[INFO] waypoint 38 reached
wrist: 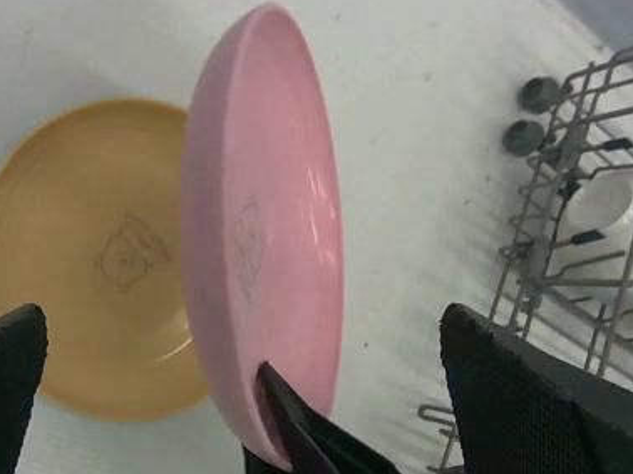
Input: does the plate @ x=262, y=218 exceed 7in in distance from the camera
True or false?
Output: true
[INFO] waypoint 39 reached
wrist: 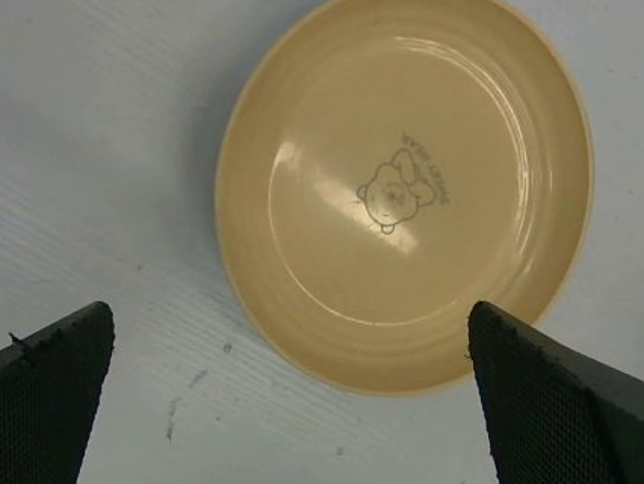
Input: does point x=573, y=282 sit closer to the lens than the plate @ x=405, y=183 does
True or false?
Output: false
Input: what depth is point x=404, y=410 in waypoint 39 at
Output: ~13.4in
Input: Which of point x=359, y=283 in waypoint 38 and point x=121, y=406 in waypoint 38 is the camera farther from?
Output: point x=359, y=283 in waypoint 38
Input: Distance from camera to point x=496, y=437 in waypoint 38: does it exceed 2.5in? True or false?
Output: true
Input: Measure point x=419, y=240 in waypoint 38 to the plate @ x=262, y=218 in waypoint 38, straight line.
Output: ~9.9in
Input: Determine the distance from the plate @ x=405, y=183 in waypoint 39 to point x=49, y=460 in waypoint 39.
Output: ~8.9in
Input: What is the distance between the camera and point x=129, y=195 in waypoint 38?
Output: ~16.3in
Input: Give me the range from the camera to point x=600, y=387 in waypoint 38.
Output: ~3.8in
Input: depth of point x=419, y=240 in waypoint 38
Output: ~21.8in
